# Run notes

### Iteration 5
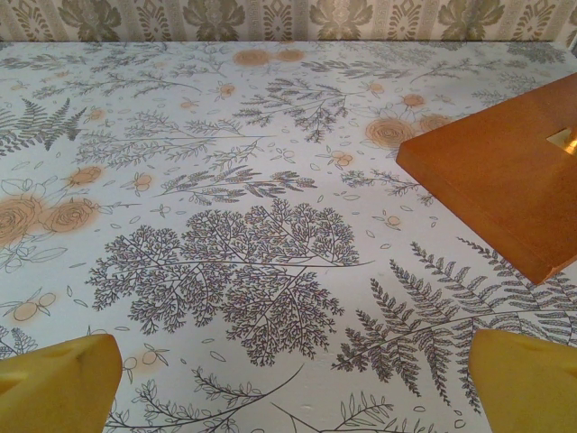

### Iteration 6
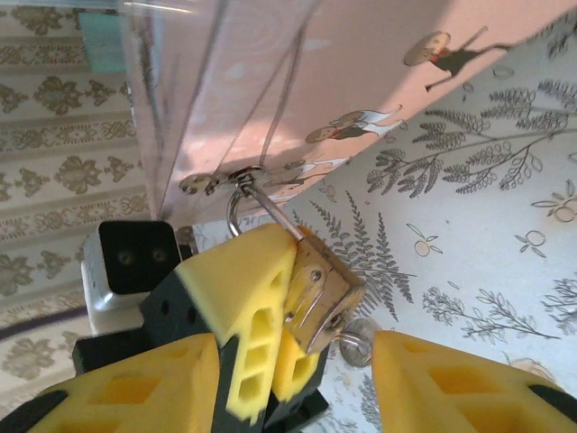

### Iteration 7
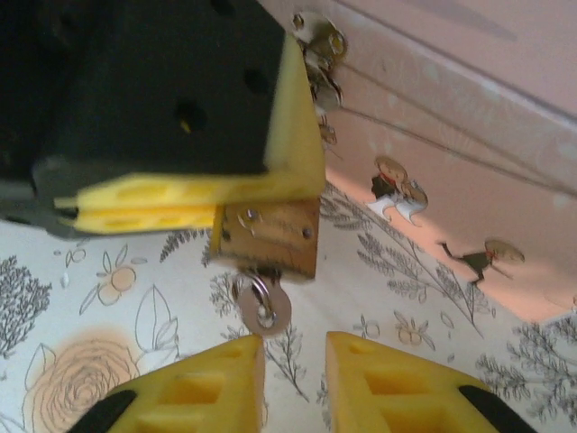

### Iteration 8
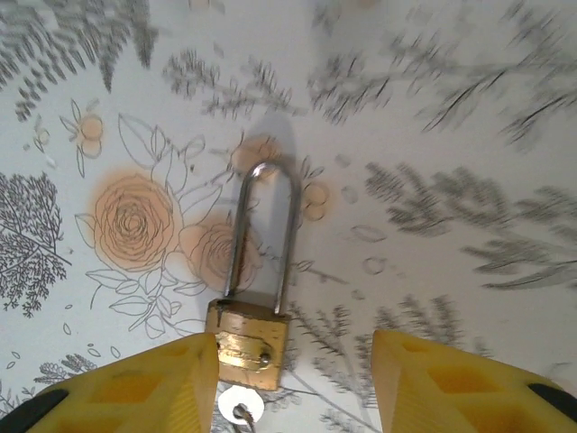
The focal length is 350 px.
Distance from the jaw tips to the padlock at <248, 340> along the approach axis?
2.3 centimetres
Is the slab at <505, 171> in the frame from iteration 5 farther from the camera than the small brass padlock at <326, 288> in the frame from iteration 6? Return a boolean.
True
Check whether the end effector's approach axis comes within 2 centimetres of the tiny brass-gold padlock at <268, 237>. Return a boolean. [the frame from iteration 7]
False
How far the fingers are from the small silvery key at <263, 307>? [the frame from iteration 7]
1.5 centimetres
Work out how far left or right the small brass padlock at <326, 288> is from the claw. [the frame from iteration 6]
1.0 centimetres to the right
